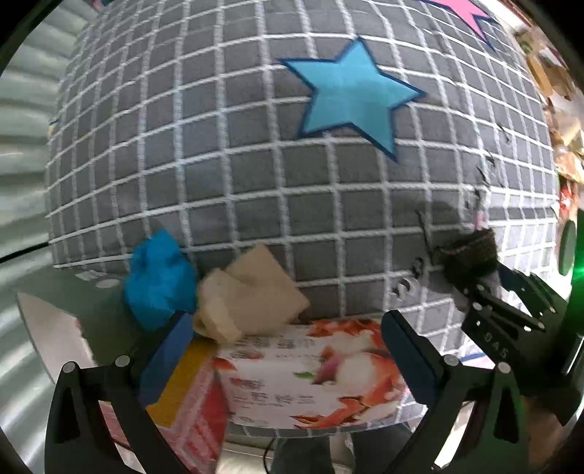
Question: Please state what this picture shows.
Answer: The picture shows black gripper parts above a dark grey surface with a white grid, on which there are a blue star, crumpled blue and tan items, and an open container.

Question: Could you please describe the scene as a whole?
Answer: A dark grey surface with a white grid pattern fills most of the view, with a blue star near the top and part of a pink star at the upper edge. Crumpled blue and tan items lie at the lower left beside an open container with a printed, food-like pattern on its side. Black mechanical parts extend into the view from the bottom and the right, where a dark object is also visible.

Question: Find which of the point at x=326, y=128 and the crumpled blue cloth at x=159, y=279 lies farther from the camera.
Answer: point at x=326, y=128

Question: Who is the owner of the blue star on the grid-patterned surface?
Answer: The photo cannot show that.

